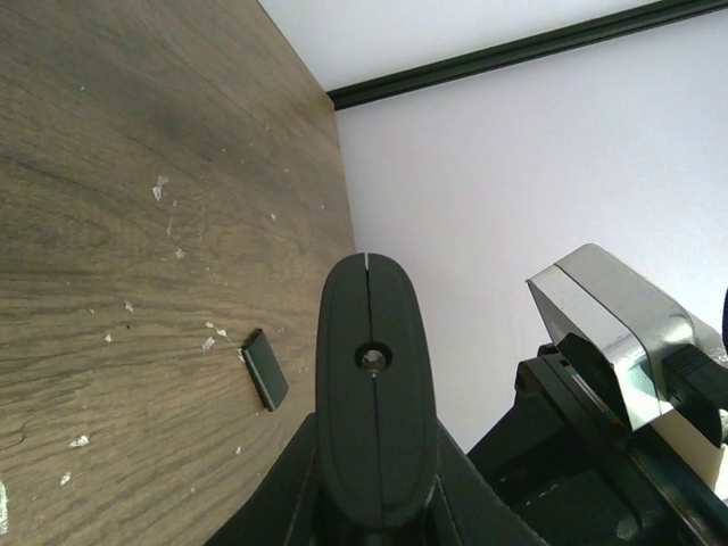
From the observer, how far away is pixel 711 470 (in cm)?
14.4

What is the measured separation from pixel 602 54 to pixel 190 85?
2.319 ft

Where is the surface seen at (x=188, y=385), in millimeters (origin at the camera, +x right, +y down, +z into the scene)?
(-118, 71, 291)

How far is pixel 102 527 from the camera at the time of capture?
213 millimetres

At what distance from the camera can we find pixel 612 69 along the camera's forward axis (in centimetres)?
74.6

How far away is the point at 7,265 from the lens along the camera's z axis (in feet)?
0.625

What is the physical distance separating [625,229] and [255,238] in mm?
612

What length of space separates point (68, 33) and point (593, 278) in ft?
0.962

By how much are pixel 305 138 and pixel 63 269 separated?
1.466 ft

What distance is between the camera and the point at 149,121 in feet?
0.985

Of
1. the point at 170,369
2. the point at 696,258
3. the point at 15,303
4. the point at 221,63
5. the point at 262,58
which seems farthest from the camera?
the point at 696,258

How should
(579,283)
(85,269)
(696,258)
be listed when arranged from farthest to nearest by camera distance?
(696,258) > (85,269) > (579,283)

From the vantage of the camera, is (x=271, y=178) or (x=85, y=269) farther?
(x=271, y=178)

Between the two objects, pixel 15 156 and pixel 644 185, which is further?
pixel 644 185

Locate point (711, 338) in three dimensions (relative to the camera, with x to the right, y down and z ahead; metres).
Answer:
(0.082, 0.015, 0.106)

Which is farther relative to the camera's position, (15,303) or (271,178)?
(271,178)

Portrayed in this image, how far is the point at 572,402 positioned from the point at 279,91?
50.7 cm

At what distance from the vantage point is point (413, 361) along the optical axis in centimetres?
6.4

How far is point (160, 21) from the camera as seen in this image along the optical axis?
0.332 metres

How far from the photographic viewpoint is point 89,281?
0.756 feet

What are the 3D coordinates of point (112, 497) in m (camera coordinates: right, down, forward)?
(-0.128, 0.110, 0.220)

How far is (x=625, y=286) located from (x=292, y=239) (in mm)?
424

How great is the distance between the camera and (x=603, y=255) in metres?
0.129
